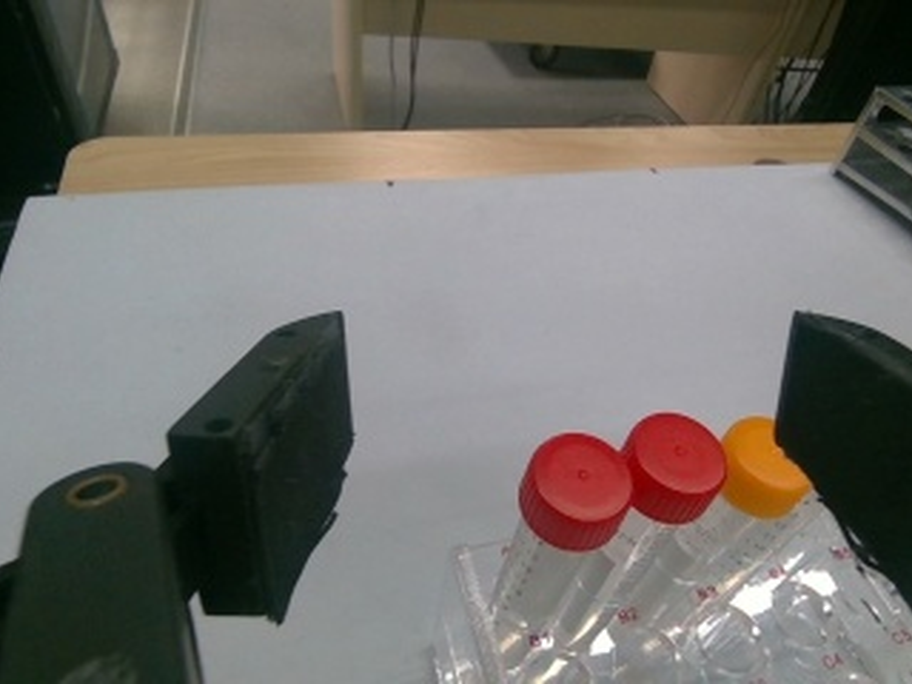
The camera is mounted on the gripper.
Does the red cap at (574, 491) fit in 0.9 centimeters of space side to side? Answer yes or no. no
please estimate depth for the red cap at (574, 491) ~11.7 centimeters
